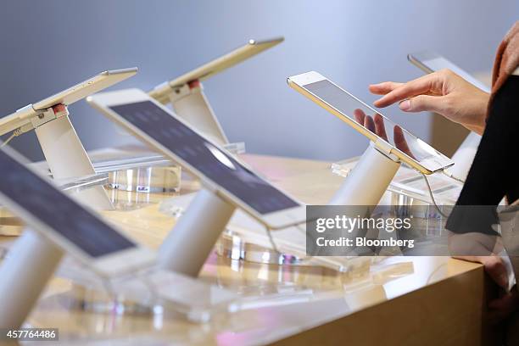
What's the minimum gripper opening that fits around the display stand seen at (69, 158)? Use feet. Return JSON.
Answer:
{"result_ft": 0.2}
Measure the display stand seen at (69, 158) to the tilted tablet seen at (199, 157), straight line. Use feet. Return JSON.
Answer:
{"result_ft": 1.5}
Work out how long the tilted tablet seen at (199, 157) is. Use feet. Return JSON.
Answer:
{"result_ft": 0.8}
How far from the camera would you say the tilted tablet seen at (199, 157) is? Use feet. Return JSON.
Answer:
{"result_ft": 3.7}
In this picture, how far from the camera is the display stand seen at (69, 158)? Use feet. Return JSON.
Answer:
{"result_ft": 5.0}
